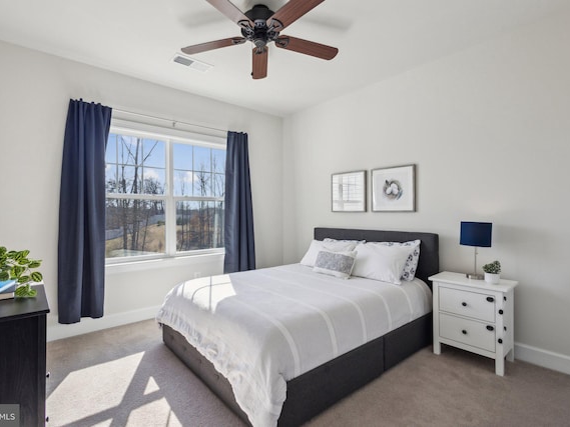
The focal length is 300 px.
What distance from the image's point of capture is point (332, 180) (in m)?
4.17

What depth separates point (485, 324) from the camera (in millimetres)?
2466

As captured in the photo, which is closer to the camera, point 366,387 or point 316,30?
point 366,387

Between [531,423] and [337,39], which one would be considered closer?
[531,423]

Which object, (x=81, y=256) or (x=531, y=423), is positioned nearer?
(x=531, y=423)

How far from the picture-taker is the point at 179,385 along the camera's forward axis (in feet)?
7.09

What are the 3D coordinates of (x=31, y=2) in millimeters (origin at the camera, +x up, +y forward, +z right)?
(1565, 2131, -1878)

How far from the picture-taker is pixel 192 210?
13.1 feet

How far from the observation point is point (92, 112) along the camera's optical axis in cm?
298

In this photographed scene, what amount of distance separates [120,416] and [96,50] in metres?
3.09

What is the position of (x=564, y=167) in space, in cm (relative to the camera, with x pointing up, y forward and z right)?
(36, 247, 219)

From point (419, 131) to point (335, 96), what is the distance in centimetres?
129

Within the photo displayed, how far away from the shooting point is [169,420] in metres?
1.80

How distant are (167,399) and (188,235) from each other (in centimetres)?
223

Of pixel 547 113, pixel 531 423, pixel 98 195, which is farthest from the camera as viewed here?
pixel 98 195

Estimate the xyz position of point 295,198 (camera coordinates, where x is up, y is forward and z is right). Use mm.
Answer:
(236, 4724, 147)

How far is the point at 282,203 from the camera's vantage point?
4867 millimetres

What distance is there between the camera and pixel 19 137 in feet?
8.74

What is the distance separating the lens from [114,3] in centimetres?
216

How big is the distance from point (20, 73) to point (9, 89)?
0.18 meters

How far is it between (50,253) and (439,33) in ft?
13.5

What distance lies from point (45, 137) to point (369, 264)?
341 cm

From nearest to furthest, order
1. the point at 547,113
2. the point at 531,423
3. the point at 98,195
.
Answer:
the point at 531,423, the point at 547,113, the point at 98,195
